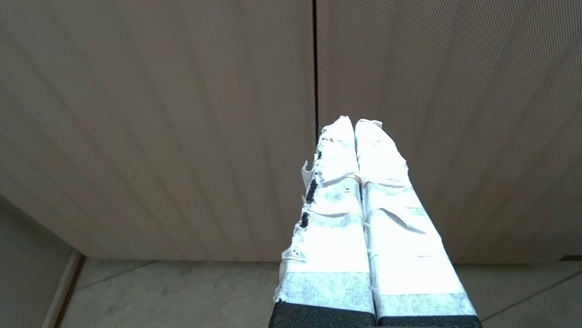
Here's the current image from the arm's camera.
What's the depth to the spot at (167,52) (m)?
0.280 m

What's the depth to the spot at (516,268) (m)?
0.633 m

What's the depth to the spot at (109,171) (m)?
0.427 m

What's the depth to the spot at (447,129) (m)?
0.344 m

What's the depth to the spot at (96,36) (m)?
0.272 m

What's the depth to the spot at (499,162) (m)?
0.381 m

